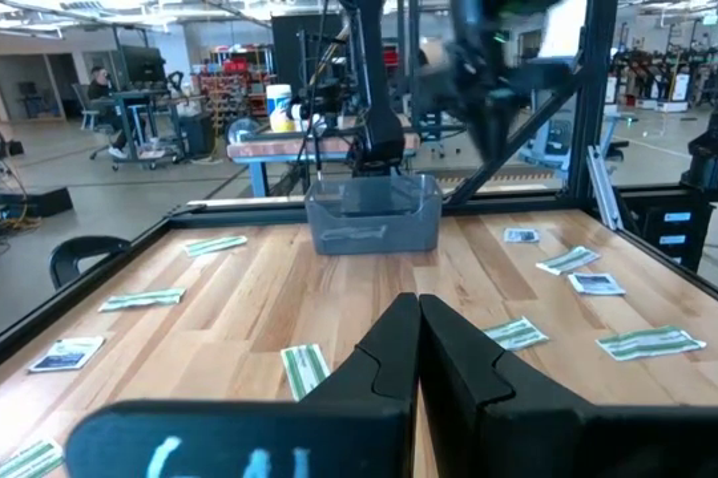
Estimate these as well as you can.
How far are the pincers' tips from the green-printed strip near (x=666, y=329)?
=> My estimate: 412 millimeters.
